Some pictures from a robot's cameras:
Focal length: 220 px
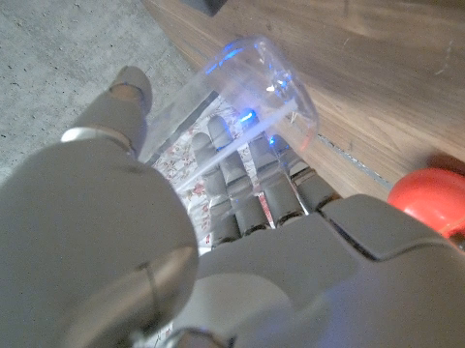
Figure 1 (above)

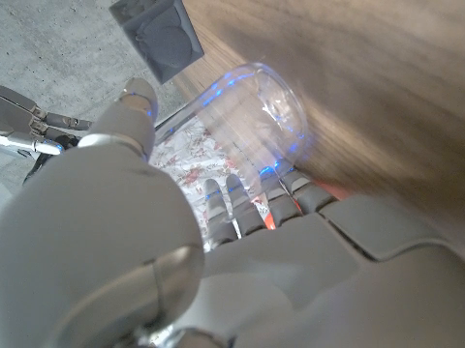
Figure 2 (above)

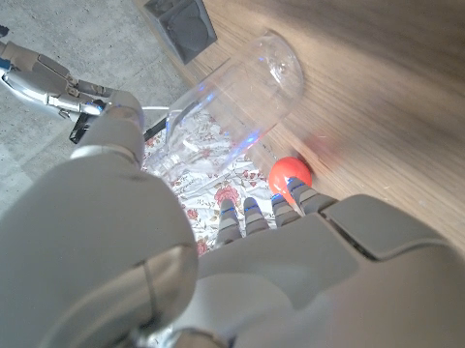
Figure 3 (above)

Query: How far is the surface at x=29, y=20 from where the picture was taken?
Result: About 71.5 centimetres
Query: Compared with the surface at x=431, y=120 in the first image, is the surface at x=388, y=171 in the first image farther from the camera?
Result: Yes
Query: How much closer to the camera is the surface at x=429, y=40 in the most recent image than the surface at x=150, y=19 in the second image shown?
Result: 11.2 centimetres
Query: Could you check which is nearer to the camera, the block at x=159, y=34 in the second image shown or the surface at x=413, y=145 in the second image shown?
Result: The surface at x=413, y=145 in the second image shown
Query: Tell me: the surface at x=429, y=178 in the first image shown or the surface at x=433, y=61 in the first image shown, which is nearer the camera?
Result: The surface at x=433, y=61 in the first image shown
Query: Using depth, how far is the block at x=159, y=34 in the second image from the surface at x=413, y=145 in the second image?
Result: About 21.0 centimetres
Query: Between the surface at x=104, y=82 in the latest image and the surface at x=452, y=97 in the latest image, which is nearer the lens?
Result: The surface at x=452, y=97 in the latest image
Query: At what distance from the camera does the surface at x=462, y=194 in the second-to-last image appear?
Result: About 5.9 centimetres
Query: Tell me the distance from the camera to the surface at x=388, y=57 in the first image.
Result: About 12.2 centimetres
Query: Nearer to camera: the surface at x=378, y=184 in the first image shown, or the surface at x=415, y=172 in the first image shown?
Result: The surface at x=415, y=172 in the first image shown
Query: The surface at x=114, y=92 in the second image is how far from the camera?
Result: About 89.8 centimetres
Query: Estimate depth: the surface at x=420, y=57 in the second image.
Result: About 5.0 centimetres
